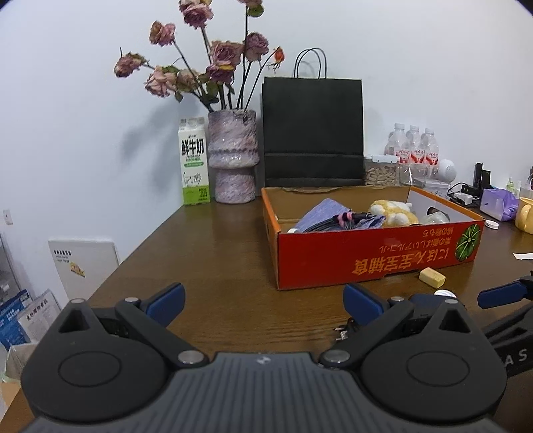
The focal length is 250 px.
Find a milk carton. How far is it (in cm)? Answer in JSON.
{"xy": [194, 163], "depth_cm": 63.0}
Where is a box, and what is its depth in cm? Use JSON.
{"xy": [366, 259], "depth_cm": 26.9}
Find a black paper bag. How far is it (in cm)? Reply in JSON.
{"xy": [313, 133], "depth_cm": 58.9}
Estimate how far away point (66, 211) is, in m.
0.787
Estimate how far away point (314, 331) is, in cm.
21.3
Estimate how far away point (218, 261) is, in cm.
35.3
